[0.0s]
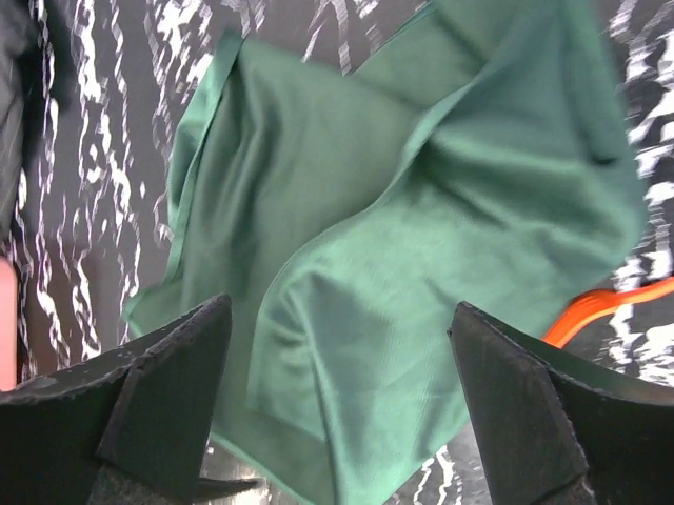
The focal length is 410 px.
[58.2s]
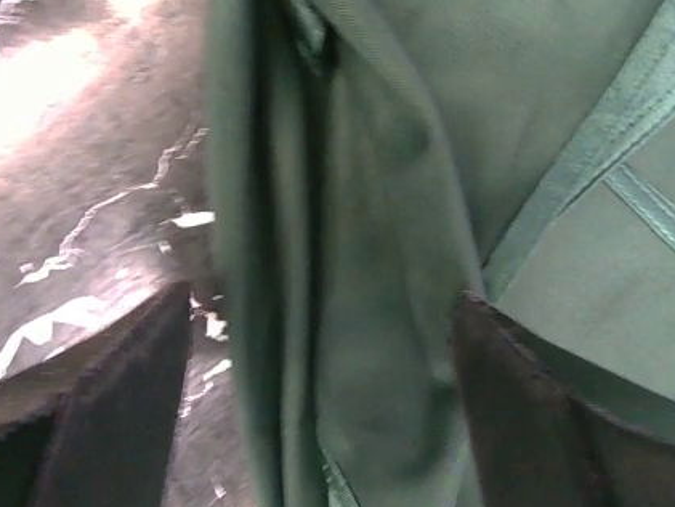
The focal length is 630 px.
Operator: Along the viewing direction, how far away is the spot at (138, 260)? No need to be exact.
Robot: About 17cm.
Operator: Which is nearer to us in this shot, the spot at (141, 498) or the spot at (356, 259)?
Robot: It looks like the spot at (141, 498) is nearer.
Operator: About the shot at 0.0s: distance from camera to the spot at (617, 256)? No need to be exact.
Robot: I'd say 23cm.
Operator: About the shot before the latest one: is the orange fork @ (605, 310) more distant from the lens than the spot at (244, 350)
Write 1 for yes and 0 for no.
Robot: 0
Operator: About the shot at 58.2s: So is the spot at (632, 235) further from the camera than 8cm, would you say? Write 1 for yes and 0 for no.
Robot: 1
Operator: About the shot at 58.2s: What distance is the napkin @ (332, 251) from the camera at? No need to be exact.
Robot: 18cm from the camera.
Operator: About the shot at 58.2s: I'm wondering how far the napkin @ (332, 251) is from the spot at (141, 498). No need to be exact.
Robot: About 8cm apart.
